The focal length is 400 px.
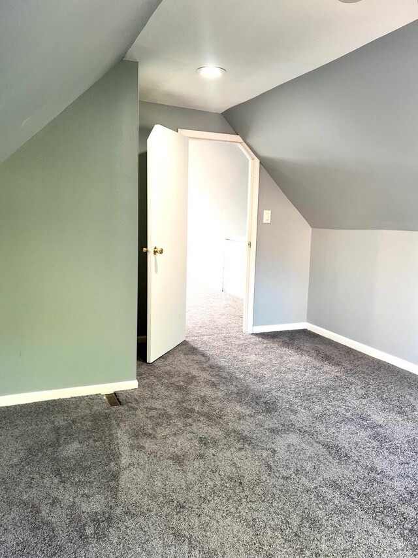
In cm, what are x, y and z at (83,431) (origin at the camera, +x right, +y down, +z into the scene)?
(-65, 79, 207)

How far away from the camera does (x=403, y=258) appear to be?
3086 millimetres

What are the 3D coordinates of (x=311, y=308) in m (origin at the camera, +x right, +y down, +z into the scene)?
(1.06, 0.31, 4.15)

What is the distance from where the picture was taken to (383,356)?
10.7ft

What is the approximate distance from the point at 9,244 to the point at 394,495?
229cm

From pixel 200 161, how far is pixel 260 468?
4581 mm

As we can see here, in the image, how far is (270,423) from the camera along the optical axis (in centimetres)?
221

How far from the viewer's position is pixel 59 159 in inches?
91.8

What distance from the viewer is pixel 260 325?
13.2 feet

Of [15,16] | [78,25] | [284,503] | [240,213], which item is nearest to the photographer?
[15,16]

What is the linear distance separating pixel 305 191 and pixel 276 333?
141 cm

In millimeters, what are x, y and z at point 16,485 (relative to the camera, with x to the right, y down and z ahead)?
(-797, 850, 1649)

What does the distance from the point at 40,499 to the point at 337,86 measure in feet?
8.52

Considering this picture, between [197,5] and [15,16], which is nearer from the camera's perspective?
[15,16]

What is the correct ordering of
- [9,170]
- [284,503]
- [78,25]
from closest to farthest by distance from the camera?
1. [78,25]
2. [284,503]
3. [9,170]

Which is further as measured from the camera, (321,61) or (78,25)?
(321,61)

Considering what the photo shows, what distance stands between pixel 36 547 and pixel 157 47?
237 centimetres

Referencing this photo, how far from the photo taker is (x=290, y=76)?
8.55 ft

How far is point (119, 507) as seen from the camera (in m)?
1.54

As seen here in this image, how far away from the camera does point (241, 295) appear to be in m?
5.66

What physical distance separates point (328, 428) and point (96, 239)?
173 cm

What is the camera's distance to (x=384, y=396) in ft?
8.54

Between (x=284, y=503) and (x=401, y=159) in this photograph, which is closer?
(x=284, y=503)
